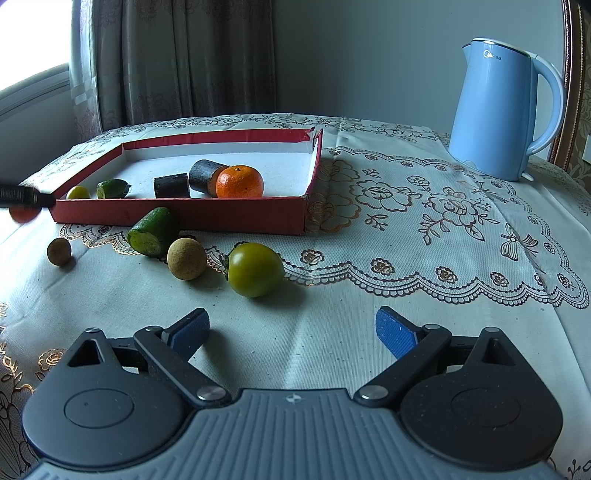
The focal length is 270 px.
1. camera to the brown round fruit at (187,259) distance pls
17.1 centimetres
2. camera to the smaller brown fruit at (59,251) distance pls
18.3 centimetres
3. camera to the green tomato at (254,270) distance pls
15.7 centimetres
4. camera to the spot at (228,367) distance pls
13.2 centimetres
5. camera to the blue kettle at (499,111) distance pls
29.9 centimetres
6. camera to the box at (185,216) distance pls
21.4 centimetres
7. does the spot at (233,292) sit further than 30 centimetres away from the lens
No
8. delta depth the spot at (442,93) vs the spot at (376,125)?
26.5 centimetres
